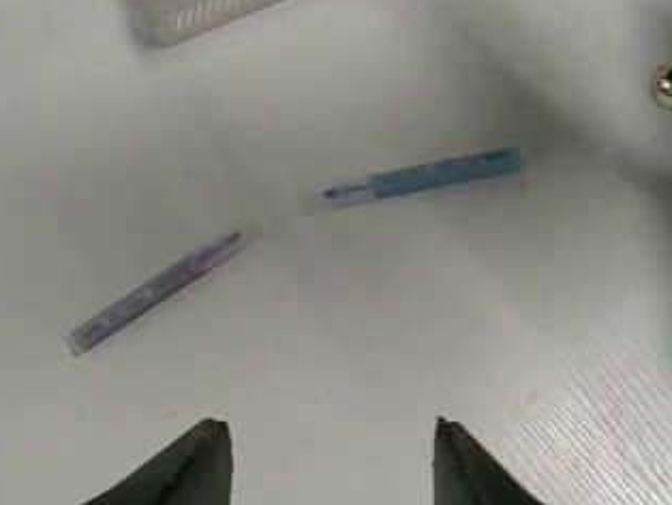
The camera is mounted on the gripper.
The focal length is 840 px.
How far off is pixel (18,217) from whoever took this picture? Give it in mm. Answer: roughly 502 mm
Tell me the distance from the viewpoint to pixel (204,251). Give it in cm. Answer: roughly 44.9 cm
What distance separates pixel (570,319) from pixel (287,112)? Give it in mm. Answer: roughly 203 mm
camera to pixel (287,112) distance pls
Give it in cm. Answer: roughly 48.7 cm
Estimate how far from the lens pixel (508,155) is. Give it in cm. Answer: roughly 42.4 cm
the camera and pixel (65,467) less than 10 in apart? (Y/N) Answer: N
